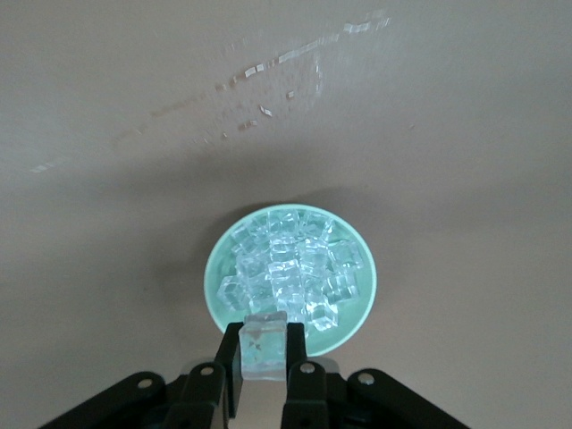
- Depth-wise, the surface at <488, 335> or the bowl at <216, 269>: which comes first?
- The bowl at <216, 269>
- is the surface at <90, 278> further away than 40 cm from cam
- Nope
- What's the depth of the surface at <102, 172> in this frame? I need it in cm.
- 29.4 cm
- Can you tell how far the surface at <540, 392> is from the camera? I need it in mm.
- 378 mm
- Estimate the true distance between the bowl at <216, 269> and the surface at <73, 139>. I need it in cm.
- 16.3 cm
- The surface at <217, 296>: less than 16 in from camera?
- Yep
